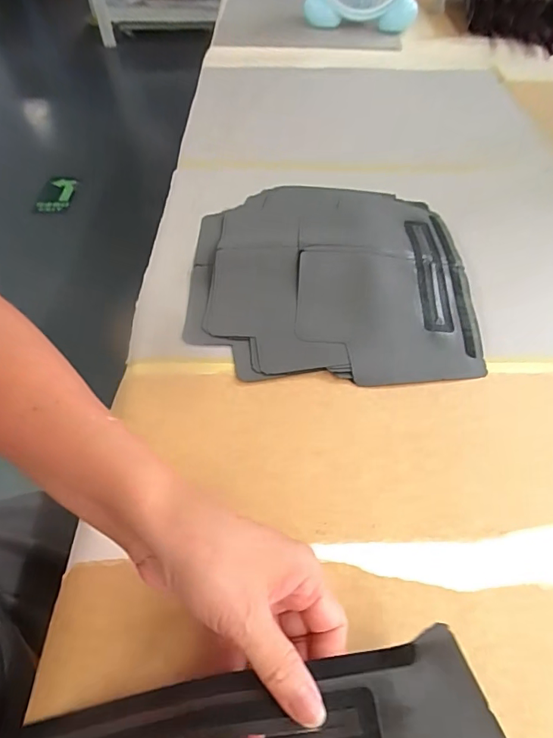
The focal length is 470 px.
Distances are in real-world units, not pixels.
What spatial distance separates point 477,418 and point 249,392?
0.19m

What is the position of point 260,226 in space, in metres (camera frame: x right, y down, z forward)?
(-0.017, -0.157, 0.528)

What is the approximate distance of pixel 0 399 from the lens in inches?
10.38

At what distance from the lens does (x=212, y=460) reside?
36.0 centimetres

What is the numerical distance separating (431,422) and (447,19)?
87.9 cm

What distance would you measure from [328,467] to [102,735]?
0.681ft

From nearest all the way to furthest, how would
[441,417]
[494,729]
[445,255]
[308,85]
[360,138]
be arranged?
[494,729]
[441,417]
[445,255]
[308,85]
[360,138]

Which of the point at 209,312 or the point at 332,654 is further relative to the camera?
the point at 209,312

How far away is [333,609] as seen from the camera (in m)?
0.25

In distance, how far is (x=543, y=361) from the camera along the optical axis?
1.354 feet

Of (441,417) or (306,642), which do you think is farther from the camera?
(441,417)

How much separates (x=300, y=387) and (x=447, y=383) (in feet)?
0.42

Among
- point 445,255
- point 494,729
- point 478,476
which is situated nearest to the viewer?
point 494,729

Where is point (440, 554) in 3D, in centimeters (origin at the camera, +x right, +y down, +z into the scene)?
(11.1, 12.5, 30.5)

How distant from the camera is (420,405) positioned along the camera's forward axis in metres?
0.38

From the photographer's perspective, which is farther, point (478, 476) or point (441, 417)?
point (441, 417)

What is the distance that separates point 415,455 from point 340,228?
0.853 feet

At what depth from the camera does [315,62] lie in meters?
0.86

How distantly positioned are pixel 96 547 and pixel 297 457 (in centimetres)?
15.3

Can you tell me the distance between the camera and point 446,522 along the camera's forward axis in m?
0.32

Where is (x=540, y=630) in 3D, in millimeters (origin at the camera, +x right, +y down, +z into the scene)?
(163, 161, 273)

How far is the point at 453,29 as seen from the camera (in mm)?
864

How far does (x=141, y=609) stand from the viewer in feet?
0.92
